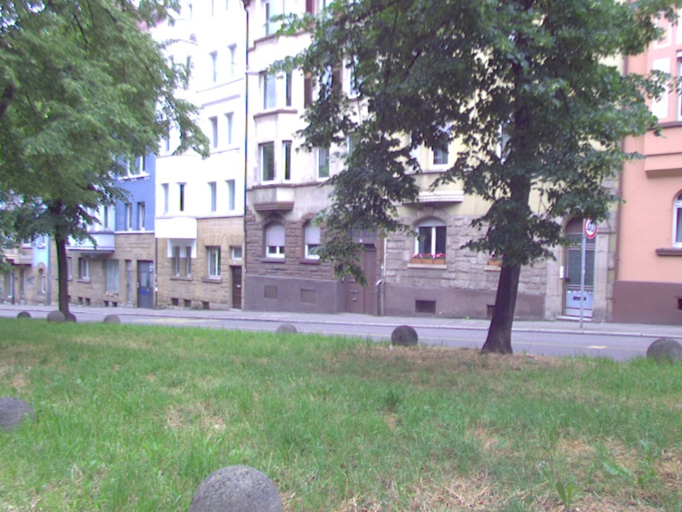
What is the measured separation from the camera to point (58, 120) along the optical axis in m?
9.26

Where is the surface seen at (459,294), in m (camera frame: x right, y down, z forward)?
(3.98, 1.27, 20.79)

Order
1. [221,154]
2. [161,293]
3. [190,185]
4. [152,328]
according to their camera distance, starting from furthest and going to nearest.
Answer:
[161,293], [190,185], [221,154], [152,328]

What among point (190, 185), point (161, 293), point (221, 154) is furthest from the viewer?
point (161, 293)

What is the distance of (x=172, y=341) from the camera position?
7947mm

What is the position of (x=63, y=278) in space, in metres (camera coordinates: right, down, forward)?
(-18.76, 1.57, 43.70)

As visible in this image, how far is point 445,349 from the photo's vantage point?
7169 mm

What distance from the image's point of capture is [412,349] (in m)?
6.93

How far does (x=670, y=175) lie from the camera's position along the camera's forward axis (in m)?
16.2

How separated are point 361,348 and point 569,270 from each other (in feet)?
35.0

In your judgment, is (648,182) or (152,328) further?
(648,182)

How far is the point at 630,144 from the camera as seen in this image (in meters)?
16.9

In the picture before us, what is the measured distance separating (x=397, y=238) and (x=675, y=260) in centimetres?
967

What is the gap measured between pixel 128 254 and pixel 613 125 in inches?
1364

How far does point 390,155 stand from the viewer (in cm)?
935

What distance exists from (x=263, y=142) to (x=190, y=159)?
21.9 ft

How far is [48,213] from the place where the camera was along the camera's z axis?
19621 millimetres

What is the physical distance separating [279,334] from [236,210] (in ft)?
72.0

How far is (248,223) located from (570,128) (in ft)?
77.4

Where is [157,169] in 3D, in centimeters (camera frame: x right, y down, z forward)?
(-941, -430, 3308)

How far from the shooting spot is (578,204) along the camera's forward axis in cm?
1615

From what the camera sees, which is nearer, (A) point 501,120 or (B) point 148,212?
(A) point 501,120

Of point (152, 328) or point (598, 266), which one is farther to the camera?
point (598, 266)
